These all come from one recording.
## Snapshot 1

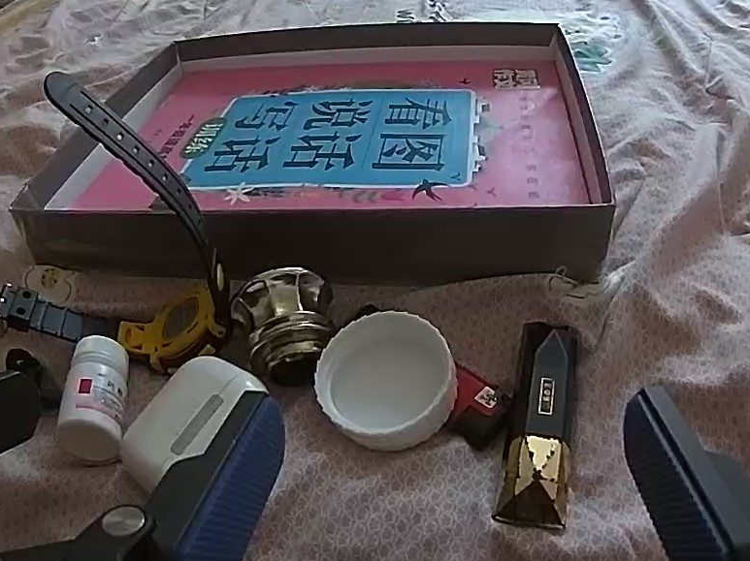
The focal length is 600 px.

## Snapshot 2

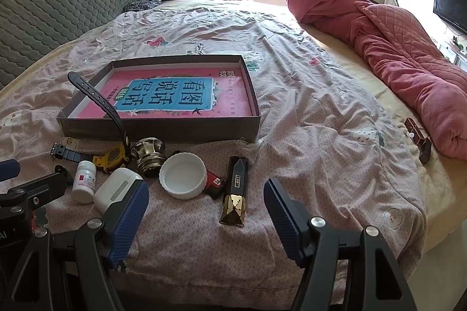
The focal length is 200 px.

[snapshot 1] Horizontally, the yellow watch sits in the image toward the left.
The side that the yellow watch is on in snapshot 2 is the left.
